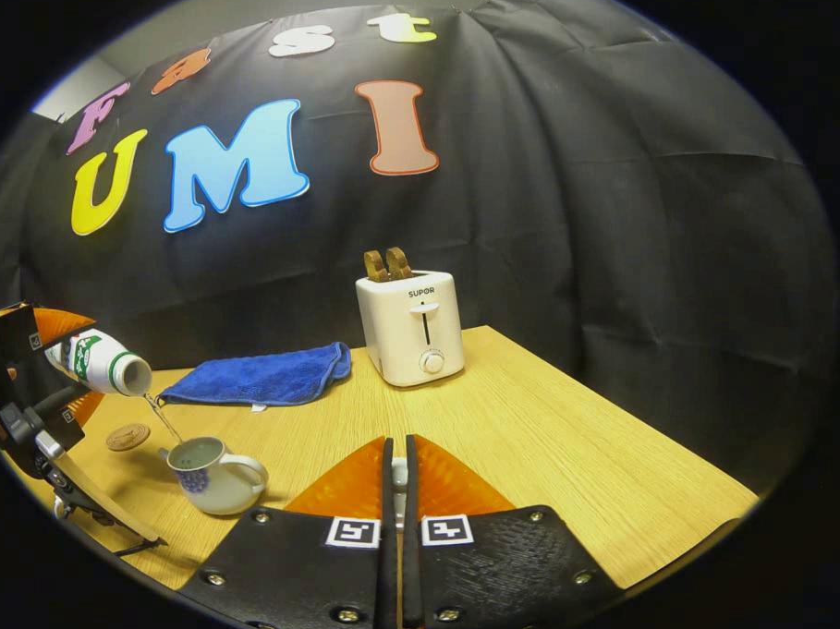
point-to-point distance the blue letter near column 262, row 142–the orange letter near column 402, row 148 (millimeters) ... 330
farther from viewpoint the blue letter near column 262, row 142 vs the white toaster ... blue letter
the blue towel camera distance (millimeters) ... 441
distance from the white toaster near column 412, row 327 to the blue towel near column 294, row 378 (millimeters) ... 211
